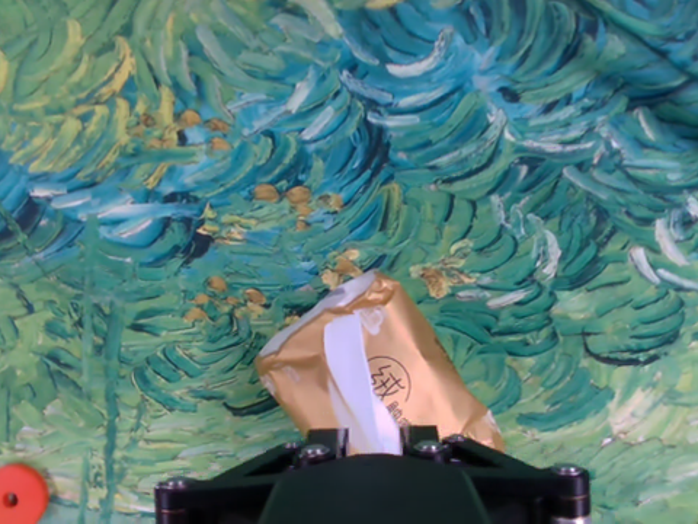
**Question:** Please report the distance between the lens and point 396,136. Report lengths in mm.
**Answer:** 422 mm.

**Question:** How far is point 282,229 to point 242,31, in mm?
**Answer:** 128 mm.

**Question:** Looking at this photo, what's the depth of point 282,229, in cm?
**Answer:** 41.9 cm.

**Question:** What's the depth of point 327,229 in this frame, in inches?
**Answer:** 16.5 in.

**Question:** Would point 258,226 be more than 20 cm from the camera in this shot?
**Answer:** Yes.

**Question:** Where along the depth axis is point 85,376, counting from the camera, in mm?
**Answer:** 414 mm.

